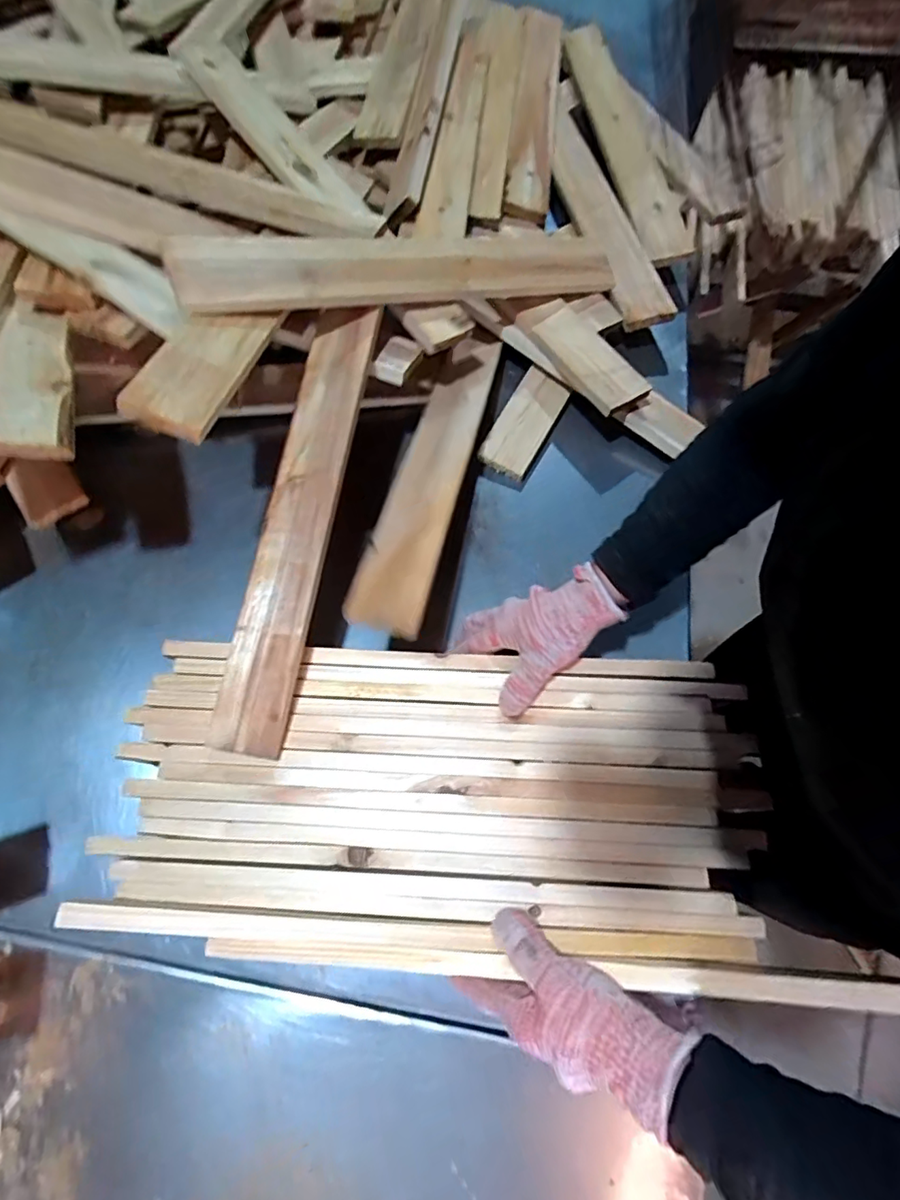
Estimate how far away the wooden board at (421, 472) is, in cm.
55.0
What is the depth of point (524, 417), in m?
0.624
